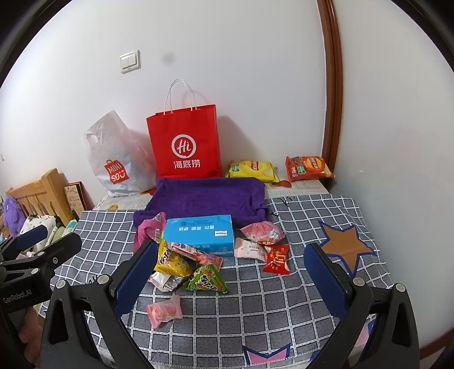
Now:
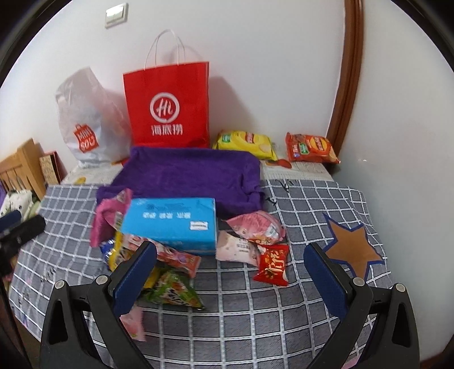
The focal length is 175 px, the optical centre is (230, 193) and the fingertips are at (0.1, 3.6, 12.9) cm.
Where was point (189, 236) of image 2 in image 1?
[214, 241]
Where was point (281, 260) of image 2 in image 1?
[283, 255]
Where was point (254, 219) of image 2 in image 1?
[260, 226]
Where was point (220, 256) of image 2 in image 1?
[237, 254]
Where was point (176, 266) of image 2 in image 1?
[205, 263]
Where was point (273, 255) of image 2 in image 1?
[276, 252]
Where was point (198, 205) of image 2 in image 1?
[219, 220]
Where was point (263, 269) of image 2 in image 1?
[269, 262]
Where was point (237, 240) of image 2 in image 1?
[249, 243]
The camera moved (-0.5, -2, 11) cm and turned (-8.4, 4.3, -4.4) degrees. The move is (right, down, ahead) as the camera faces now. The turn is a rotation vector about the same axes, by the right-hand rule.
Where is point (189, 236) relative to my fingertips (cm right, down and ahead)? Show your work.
In image 1: (214, 241)
Lens distortion: small
Without the rotation = (214, 241) rotated by (8.4, -4.3, 4.4) degrees = (199, 213)
Parallax in y = 213 − 236 = -23 px
Pixels from centre = 213 − 193 = 20 px
Depth = (focal length × move down − pixels from centre × move ahead) / parallax = (175 × (-2) − 20 × 11) / (-23) = (-350 − 220) / (-23) = -570 / (-23) = 24.8 cm
Right of the camera ≈ -6.0 cm
Down from the camera ≈ 6.4 cm
From the fingertips = (right, down, depth) − fingertips = (-6.0, 6.4, 24.8) − (0.1, 3.6, 12.9) = (-6.1, 2.8, 11.9) cm
Would the fingertips close on that exact spot? no
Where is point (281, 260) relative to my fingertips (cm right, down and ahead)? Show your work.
In image 1: (283, 255)
Lens distortion: small
Without the rotation = (283, 255) rotated by (8.4, -4.3, 4.4) degrees = (263, 230)
Parallax in y = 230 − 260 = -30 px
Pixels from centre = 230 − 193 = 37 px
Depth = (focal length × move down − pixels from centre × move ahead) / parallax = (175 × (-2) − 37 × 11) / (-30) = (-350 − 407) / (-30) = -757 / (-30) = 25.2 cm
Right of the camera ≈ 8.0 cm
Down from the camera ≈ 10.5 cm
From the fingertips = (right, down, depth) − fingertips = (8.0, 10.5, 25.2) − (0.1, 3.6, 12.9) = (7.9, 6.9, 12.3) cm
Would the fingertips close on that exact spot? no
